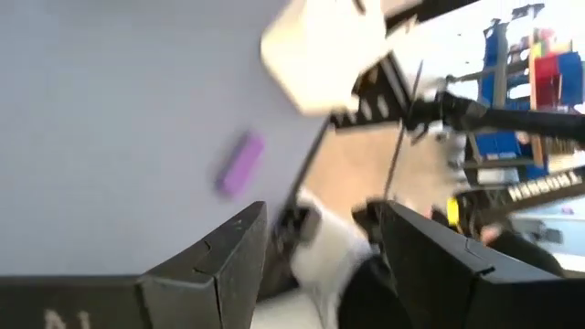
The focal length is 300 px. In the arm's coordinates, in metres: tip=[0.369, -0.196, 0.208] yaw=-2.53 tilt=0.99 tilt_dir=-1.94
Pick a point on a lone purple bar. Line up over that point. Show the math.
Lone purple bar: pixel (239, 164)
Where the gripper would land: (108, 212)
Error right in the picture ≈ 0.120 m
Error up in the picture ≈ 0.050 m
Picture right, in the arm's axes = (cos(yaw), sin(yaw)) = (cos(-2.53), sin(-2.53)) = (-0.819, -0.574)
Picture up, in the arm's axes = (-sin(yaw), cos(yaw)) = (0.574, -0.819)
Move = error right · picture right + error up · picture up = 0.120 · (-0.819, -0.574) + 0.050 · (0.574, -0.819) = (-0.070, -0.110) m
Target = tip + move = (0.369, -0.196) + (-0.070, -0.110) = (0.299, -0.306) m
Length of the move = √((-0.070)² + (-0.110)²) = 0.130 m
Lined up before the move (within 0.02 m)? 0.130 ≥ 0.02, so no
